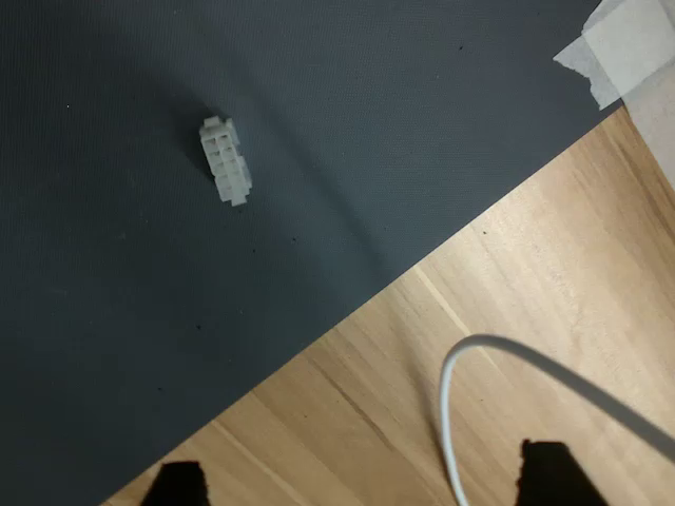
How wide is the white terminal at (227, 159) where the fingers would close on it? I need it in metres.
Somewhere near 0.011 m.
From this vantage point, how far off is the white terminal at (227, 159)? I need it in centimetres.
I'd estimate 21.6 cm.
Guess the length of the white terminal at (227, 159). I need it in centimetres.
Around 3.1 cm long.
